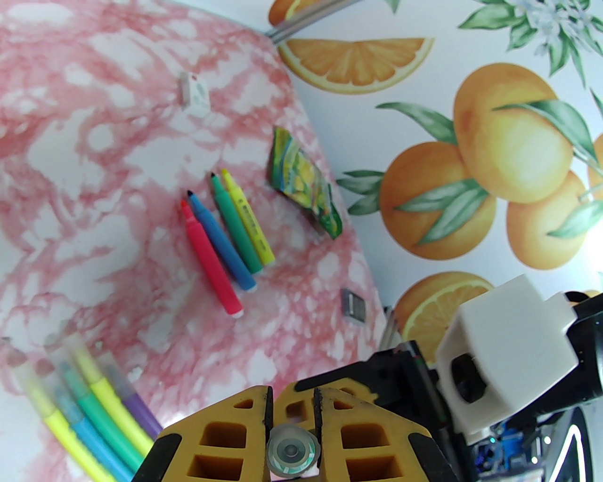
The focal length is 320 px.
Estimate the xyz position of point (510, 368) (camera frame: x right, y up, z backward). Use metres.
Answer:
(0.062, -0.036, -0.068)

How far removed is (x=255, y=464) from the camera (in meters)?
0.05

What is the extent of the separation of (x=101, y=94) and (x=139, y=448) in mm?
297

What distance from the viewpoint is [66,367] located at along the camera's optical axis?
15.0 centimetres

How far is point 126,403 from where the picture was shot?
0.583ft

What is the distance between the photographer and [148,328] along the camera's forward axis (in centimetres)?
22.6

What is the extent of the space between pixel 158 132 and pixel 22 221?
168 millimetres

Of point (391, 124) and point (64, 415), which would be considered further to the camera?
point (391, 124)

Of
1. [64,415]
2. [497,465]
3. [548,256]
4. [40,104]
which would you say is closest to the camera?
[64,415]

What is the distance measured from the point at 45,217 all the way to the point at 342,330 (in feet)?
1.46

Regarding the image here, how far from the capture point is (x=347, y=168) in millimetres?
698

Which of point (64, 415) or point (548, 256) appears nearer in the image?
point (64, 415)

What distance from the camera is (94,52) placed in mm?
222

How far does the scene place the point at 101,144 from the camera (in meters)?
0.22

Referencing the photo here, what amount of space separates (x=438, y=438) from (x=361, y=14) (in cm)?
74.5

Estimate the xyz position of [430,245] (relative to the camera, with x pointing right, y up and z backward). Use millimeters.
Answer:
(313, -7, -674)

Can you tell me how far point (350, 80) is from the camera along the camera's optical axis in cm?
62.3

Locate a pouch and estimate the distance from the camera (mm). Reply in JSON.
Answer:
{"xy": [304, 188], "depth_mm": 456}
